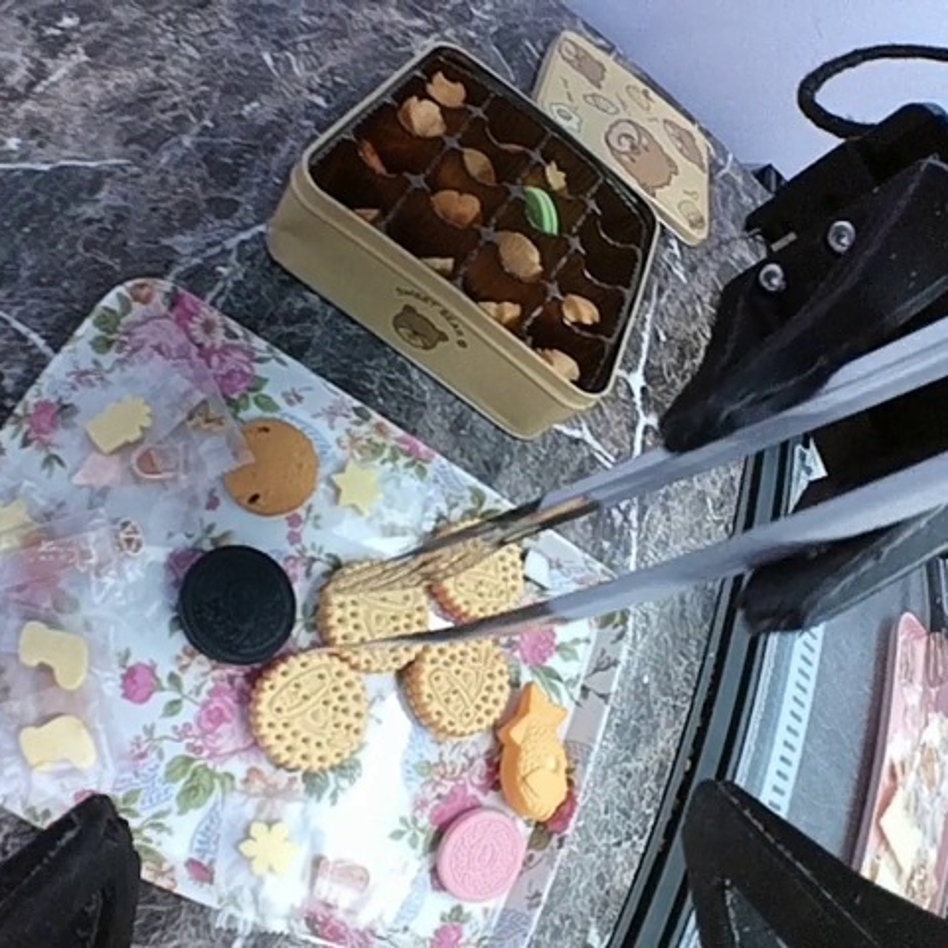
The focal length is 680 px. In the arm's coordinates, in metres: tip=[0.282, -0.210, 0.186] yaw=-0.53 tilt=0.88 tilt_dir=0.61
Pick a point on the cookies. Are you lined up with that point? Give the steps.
Cookies: at (309, 708)
Where the gripper would land if lowered straight down: (208, 762)
Offset right in the picture ≈ 0.036 m
Offset up in the picture ≈ 0.023 m
Picture right, in the arm's axes = (cos(yaw), sin(yaw)) = (cos(-0.53), sin(-0.53)) = (0.863, -0.506)
Picture up, in the arm's axes = (-sin(yaw), cos(yaw)) = (0.506, 0.863)
Move = offset right × picture right + offset up × picture up = 0.036 × (0.863, -0.506) + 0.023 × (0.506, 0.863) = (0.043, 0.002) m
New position = tip + move = (0.282, -0.210) + (0.043, 0.002) = (0.325, -0.208) m
Distance to move = √(0.043² + 0.002²) = 0.043 m
Lined up (within 0.02 m)? 0.043 ≥ 0.02, so no
